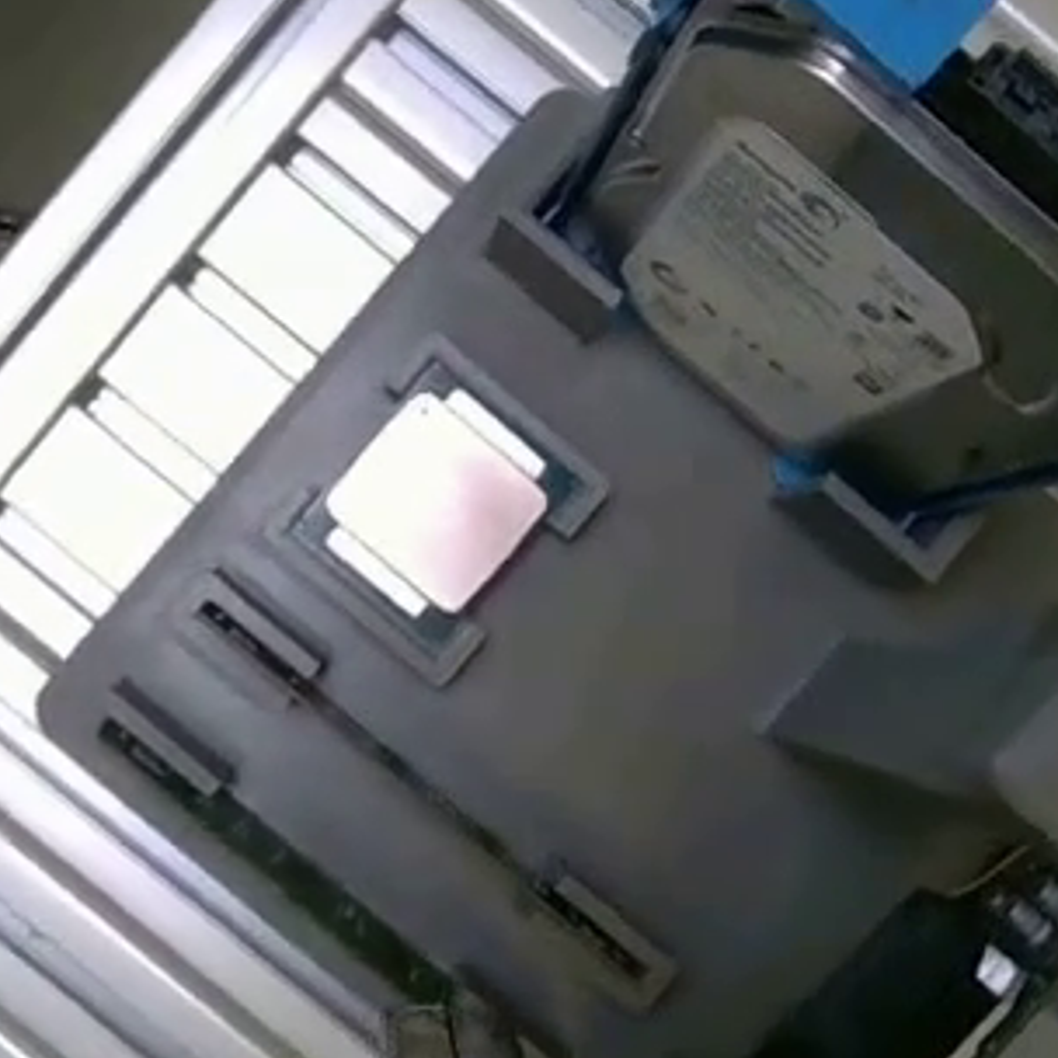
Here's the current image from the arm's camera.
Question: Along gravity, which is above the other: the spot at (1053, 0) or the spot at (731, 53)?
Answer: The spot at (731, 53)

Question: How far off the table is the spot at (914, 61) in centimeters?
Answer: Approximately 16.3 centimetres

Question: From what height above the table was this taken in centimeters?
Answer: Approximately 35.0 centimetres

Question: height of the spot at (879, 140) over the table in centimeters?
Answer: Approximately 15.0 centimetres

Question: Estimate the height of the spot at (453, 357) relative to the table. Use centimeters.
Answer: Approximately 2.0 centimetres

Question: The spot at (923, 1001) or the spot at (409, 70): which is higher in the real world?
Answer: The spot at (923, 1001)

